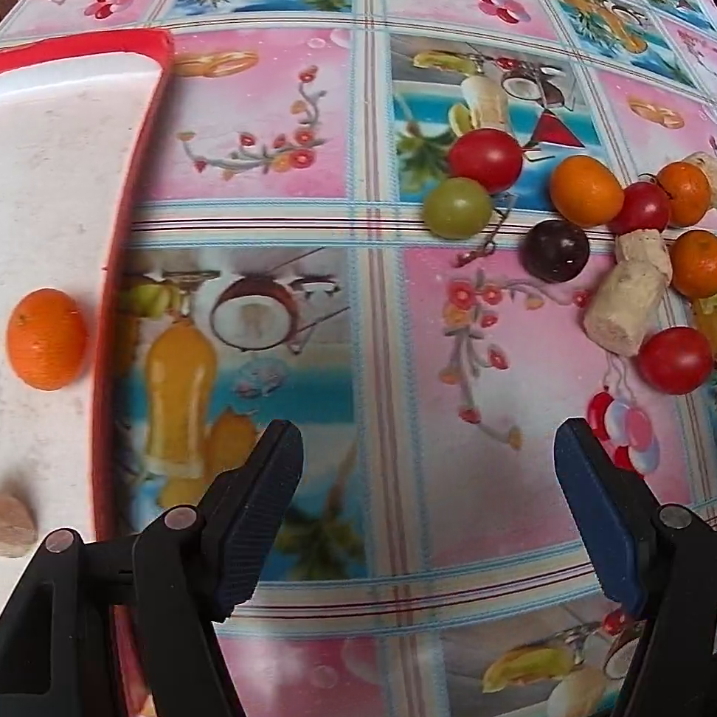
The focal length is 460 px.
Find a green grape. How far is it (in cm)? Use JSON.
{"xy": [456, 210], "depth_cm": 17.5}
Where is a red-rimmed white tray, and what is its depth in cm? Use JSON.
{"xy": [66, 127], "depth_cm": 16.2}
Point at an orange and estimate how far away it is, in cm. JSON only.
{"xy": [583, 190], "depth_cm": 18.8}
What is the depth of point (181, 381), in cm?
14.5
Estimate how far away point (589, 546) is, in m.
0.083
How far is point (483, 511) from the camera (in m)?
0.152
